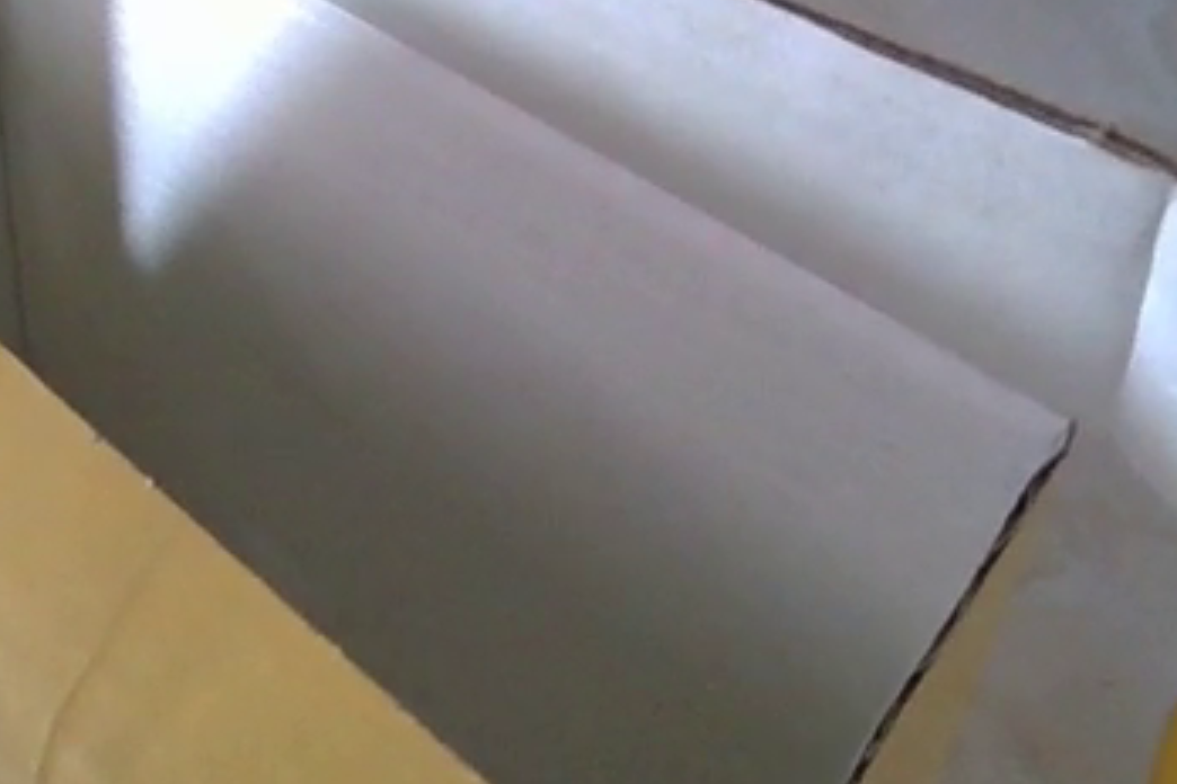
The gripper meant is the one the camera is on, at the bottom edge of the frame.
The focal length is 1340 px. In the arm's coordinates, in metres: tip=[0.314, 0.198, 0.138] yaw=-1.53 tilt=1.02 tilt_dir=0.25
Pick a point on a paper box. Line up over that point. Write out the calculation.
Paper box: pixel (613, 339)
Where the gripper would land: (500, 773)
Gap right in the image: about 0.005 m
Gap up in the image: about 0.045 m
Image right, in the arm's axes = (cos(yaw), sin(yaw)) = (cos(-1.53), sin(-1.53)) = (0.041, -0.999)
Image up, in the arm's axes = (-sin(yaw), cos(yaw)) = (0.999, 0.041)
Move = gap right * image right + gap up * image up = 0.005 * (0.041, -0.999) + 0.045 * (0.999, 0.041) = (0.045, -0.003) m
Target = tip + move = (0.314, 0.198) + (0.045, -0.003) = (0.359, 0.195) m
Length of the move = sqrt(0.045^2 + (-0.003)^2) = 0.045 m
Lined up to begin with (within 0.02 m)? 0.045 >= 0.02, so no
